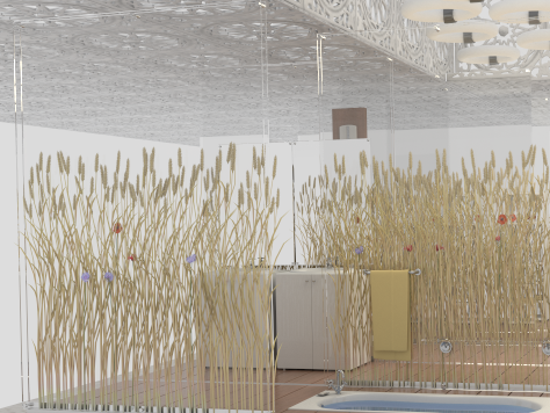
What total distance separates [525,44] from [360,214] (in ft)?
5.54

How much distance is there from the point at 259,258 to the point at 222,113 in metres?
0.94

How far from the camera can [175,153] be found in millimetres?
6673

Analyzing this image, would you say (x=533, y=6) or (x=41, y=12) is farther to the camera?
(x=533, y=6)

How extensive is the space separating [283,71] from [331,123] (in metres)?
1.65

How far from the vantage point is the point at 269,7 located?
760 cm

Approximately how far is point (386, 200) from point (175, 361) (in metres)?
1.92

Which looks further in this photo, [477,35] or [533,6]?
[533,6]

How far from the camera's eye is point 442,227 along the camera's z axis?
725 cm

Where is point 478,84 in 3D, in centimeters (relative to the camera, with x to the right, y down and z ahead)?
(143, -86, 716)

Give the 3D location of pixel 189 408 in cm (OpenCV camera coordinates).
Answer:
(-54, 129, 663)

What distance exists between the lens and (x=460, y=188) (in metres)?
7.21

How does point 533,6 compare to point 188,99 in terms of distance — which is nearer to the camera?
point 188,99

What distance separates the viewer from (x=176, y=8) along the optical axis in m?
6.67

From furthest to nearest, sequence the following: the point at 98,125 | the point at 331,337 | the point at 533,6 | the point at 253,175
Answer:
1. the point at 533,6
2. the point at 331,337
3. the point at 98,125
4. the point at 253,175

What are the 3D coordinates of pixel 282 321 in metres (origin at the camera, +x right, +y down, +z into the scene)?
(0.06, 0.95, 8.49)

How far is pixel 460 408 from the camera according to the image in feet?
22.1

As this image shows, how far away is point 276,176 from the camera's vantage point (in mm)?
9098

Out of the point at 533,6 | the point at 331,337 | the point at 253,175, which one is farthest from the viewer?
the point at 533,6

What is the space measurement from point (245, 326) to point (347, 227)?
141 centimetres

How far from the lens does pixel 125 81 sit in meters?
6.82

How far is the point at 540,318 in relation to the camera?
6.98 meters

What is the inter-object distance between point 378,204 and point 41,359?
8.37 ft
